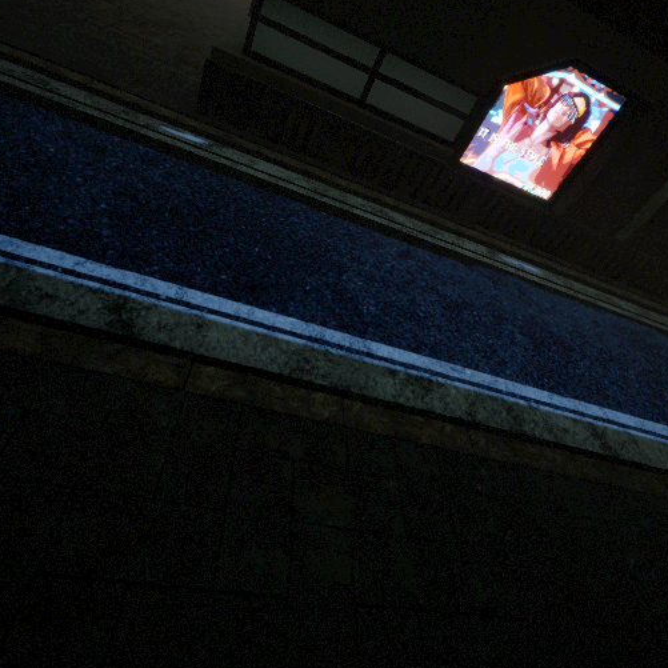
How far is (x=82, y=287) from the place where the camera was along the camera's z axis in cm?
339

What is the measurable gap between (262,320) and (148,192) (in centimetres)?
211

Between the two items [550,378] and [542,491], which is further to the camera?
[550,378]

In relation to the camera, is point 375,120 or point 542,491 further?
point 375,120

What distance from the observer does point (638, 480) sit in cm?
447

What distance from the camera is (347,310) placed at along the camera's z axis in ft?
15.0

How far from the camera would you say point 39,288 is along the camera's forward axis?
10.6ft

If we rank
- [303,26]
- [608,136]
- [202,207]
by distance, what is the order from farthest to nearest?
[608,136] > [303,26] > [202,207]

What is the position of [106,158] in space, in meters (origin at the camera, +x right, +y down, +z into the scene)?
(-2.60, -2.02, 4.77)

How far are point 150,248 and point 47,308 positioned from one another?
43.8 inches

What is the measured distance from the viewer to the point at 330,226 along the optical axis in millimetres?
5768

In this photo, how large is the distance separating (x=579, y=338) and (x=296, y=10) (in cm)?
648

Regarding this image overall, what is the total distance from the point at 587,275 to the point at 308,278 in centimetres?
683

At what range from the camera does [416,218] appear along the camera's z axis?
24.0 ft

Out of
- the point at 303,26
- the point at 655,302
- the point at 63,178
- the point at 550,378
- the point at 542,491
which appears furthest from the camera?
the point at 655,302

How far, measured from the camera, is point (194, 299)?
3782mm

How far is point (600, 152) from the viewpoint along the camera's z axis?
7.06 meters

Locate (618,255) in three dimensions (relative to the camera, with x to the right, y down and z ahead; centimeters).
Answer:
(589, -165, 865)

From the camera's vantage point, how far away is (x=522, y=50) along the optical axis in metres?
6.09

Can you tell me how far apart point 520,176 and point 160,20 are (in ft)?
29.2

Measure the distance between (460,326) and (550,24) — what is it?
15.6 ft

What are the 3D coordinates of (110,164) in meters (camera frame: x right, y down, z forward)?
(-2.52, -1.92, 4.71)

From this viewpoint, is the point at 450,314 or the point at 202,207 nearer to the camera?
the point at 202,207
